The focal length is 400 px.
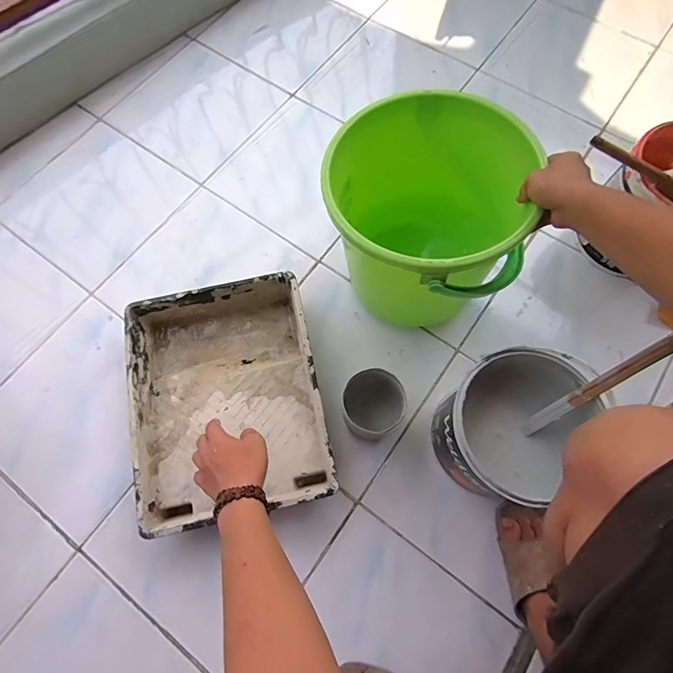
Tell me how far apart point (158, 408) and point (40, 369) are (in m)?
0.257

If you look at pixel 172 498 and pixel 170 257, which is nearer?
pixel 172 498

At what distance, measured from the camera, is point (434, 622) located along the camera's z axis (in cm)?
56.9

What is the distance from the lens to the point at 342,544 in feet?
1.992

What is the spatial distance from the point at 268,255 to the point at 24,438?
0.514m

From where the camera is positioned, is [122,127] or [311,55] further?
[311,55]

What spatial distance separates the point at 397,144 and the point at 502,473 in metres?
0.509

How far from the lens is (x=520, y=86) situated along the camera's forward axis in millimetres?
889

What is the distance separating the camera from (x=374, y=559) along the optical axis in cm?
59.9

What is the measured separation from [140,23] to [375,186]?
0.757 metres

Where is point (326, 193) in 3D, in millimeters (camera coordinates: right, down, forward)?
(-13, -178, 499)

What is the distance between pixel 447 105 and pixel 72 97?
0.900 meters

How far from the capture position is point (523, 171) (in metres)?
0.548

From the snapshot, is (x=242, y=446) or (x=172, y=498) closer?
(x=242, y=446)

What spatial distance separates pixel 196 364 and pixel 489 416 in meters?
0.472

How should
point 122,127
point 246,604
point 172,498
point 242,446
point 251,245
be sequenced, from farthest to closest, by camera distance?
point 122,127, point 251,245, point 172,498, point 242,446, point 246,604

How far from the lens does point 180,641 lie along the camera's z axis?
0.564 m

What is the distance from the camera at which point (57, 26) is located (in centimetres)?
85.3

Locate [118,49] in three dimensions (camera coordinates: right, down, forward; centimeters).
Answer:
(-51.7, -68.1, 95.0)

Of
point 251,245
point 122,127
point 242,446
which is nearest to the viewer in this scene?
point 242,446

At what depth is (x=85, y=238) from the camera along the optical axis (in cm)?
122.9

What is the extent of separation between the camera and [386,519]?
61.1 cm

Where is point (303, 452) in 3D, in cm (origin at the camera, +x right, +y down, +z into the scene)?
(-5.1, 17.5, 60.5)
